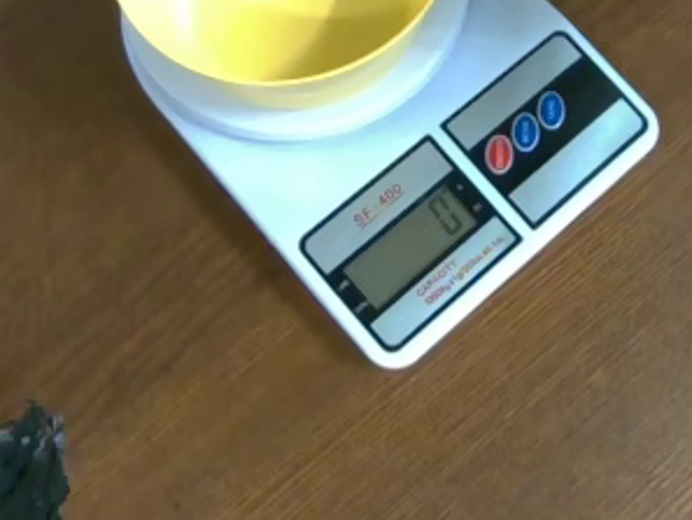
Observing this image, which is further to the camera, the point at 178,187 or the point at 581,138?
the point at 178,187

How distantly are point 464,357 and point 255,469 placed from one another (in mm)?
89

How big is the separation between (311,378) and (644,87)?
18.8 centimetres

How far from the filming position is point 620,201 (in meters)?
0.305

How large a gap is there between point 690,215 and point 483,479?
5.36 inches

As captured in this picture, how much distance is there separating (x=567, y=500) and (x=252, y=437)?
12.0 centimetres

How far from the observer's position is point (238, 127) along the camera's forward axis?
0.963 feet

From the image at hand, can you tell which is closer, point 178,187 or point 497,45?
point 497,45

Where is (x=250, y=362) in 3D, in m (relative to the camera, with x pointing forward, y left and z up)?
(0.304, 0.036, -0.039)

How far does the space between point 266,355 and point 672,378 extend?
0.158m

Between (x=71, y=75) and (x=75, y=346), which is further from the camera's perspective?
(x=71, y=75)

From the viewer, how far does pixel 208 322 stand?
310mm

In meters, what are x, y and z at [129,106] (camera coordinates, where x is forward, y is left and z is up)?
(0.338, 0.094, 0.068)

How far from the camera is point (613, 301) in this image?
0.970 feet

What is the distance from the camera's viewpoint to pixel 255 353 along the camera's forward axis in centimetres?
30.5

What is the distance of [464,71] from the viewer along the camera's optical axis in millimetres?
301

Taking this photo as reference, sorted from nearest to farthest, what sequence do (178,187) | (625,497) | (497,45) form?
(625,497)
(497,45)
(178,187)

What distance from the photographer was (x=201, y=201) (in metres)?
0.323

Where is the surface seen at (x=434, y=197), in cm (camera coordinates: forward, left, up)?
(29.2, -3.5, 2.5)

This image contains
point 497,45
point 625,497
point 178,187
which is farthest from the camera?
point 178,187

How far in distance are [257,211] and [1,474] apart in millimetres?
211

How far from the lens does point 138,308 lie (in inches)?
12.36

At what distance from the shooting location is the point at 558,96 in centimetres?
29.8
